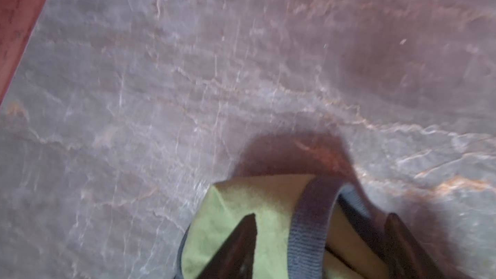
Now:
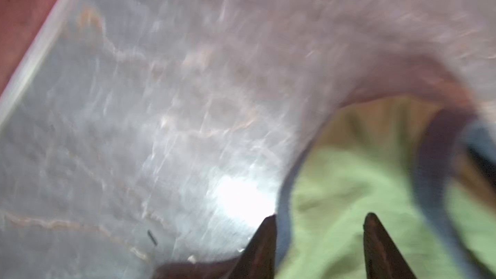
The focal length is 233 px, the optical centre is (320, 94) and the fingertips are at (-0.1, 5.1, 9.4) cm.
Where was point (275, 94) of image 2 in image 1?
[170, 167]
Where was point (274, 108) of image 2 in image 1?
[170, 179]
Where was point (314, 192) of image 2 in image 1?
[199, 256]
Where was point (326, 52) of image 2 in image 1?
[209, 127]
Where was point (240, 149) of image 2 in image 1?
[147, 215]
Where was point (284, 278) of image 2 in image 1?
out of view
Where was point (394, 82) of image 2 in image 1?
[272, 150]
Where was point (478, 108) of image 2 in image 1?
[350, 170]
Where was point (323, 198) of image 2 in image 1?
[207, 262]
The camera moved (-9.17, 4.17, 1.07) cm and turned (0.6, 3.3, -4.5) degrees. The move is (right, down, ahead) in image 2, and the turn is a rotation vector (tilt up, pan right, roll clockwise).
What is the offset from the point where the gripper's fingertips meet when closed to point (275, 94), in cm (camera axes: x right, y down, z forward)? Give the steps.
In image 1: (170, 167)
Lens distortion: small
With the camera's turn undone = (170, 167) rotated by (-0.6, -3.3, 4.5) degrees = (144, 160)
Shift in x = 144 - 275 = -131 px
Pixels from centre = 144 - 320 = -176 px
Depth = (focal length * move right - pixels from centre * move ahead) / shift = (233 * (-9.17) - (-176) * 1.07) / (-131) = (-2136.61 - (-188.32)) / (-131) = -1948.29 / (-131) = 14.9 cm
Right of the camera = (x - centre x) * depth / focal length = (275 - 320) * 14.9 / 233 = -2.9 cm
Down from the camera = (y - centre y) * depth / focal length = (94 - 94) * 14.9 / 233 = 0.0 cm
From the fingertips = (right, down, depth) - fingertips = (-2.9, 0.0, 14.9) - (-0.1, 5.1, 9.4) = (-2.8, -5.1, 5.5) cm
Would closing now pinch that exact spot? no
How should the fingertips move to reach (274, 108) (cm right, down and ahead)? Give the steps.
In image 1: (170, 179)
Lens distortion: small
With the camera's turn undone = (170, 179) rotated by (-0.6, -3.3, 4.5) degrees = (143, 172)
Shift in x = 143 - 274 = -131 px
Pixels from centre = 143 - 320 = -177 px
Depth = (focal length * move right - pixels from centre * move ahead) / shift = (233 * (-9.17) - (-177) * 1.07) / (-131) = (-2136.61 - (-189.39)) / (-131) = -1947.22 / (-131) = 14.9 cm
Right of the camera = (x - centre x) * depth / focal length = (274 - 320) * 14.9 / 233 = -2.9 cm
Down from the camera = (y - centre y) * depth / focal length = (108 - 94) * 14.9 / 233 = 0.9 cm
From the fingertips = (right, down, depth) - fingertips = (-2.9, 0.9, 14.9) - (-0.1, 5.1, 9.4) = (-2.8, -4.2, 5.5) cm
Would closing now pinch that exact spot? no
